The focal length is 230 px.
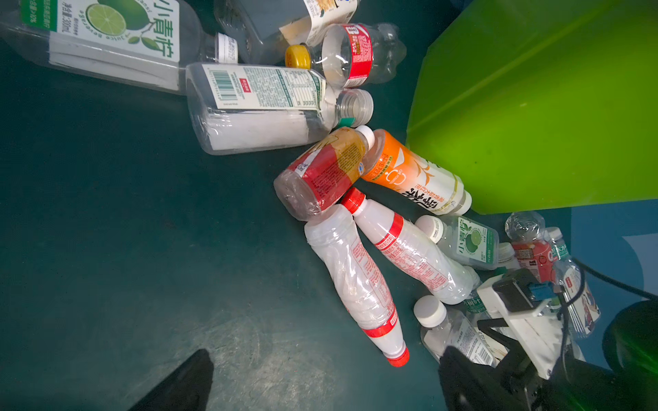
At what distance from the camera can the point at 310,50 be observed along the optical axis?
0.256 metres

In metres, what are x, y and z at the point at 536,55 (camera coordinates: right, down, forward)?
(0.196, -0.146, 0.214)

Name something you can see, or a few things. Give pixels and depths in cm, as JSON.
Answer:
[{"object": "red-capped white bottle", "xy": [355, 277], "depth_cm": 23.4}]

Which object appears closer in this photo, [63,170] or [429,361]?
[63,170]

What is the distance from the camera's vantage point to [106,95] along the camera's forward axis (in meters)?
0.202

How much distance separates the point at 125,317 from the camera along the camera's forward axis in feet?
0.642

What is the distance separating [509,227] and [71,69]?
0.624m

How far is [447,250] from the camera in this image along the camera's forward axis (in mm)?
319

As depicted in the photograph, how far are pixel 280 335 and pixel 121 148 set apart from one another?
0.737 feet

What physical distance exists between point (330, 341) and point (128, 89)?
316mm

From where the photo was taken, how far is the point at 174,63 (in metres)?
0.191

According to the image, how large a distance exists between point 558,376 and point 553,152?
22.0 cm

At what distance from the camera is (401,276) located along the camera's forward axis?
0.332 metres

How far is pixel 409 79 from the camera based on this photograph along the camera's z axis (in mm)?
375

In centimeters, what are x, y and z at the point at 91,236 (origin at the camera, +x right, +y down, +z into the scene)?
(-19.3, 0.9, 19.1)

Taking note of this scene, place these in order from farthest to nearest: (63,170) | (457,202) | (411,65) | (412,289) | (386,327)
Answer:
(411,65), (412,289), (457,202), (386,327), (63,170)

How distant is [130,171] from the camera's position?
0.672 feet

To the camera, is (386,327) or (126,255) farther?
(386,327)
